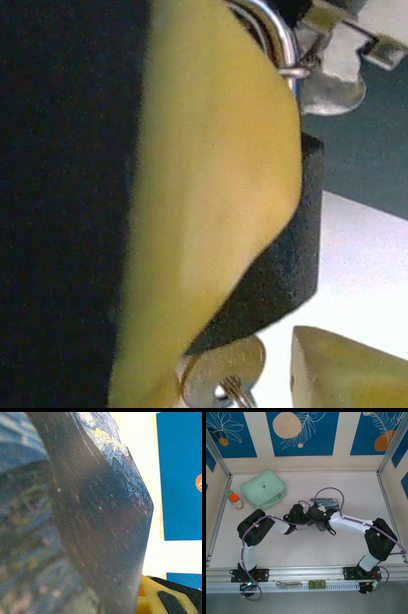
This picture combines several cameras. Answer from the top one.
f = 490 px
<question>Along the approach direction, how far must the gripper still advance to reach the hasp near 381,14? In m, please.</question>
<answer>0.007m</answer>
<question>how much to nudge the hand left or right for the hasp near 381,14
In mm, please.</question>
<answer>right: 20mm</answer>
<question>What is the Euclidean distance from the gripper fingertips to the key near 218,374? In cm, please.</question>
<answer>1.0cm</answer>
